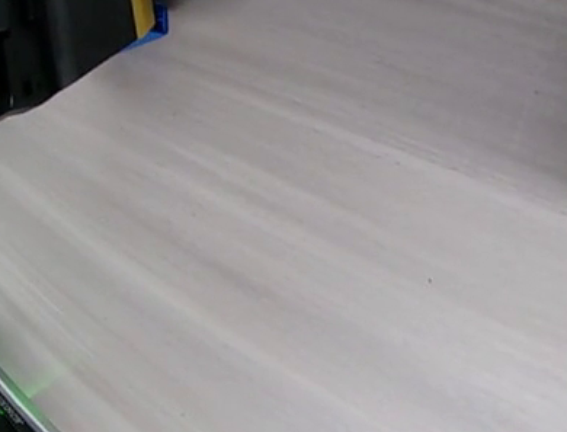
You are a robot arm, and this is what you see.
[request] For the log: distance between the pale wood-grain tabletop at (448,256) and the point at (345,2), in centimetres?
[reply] The distance is about 9.6 cm.
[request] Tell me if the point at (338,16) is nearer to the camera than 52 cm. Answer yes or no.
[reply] yes
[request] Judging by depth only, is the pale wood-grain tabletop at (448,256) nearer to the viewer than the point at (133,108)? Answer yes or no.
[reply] yes
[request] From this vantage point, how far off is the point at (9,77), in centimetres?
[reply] That's 18.0 cm.
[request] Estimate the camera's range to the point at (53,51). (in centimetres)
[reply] 18.9 cm.
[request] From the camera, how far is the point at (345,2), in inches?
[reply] 8.2 in.
